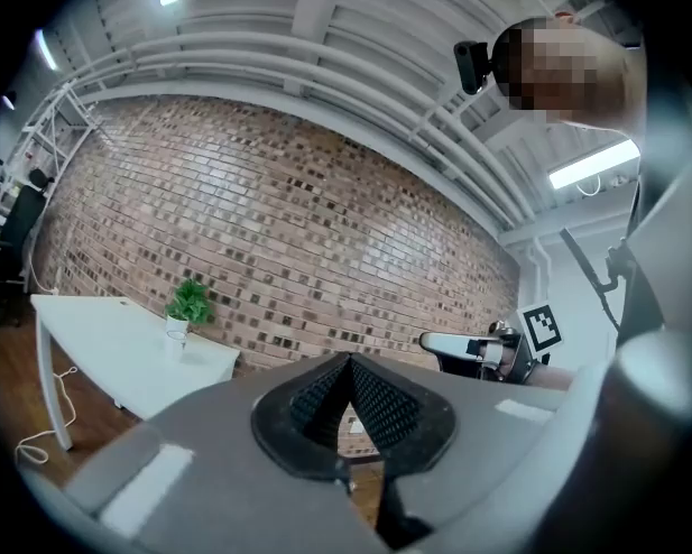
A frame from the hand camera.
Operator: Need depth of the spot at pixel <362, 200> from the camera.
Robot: 107.9 cm
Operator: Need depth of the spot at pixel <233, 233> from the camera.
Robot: 80.4 cm
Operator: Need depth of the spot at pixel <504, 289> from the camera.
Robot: 164.5 cm
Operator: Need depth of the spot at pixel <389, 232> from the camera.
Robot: 112.3 cm
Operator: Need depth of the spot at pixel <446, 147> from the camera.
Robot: 101.4 cm
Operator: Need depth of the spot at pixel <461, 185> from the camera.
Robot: 152.1 cm
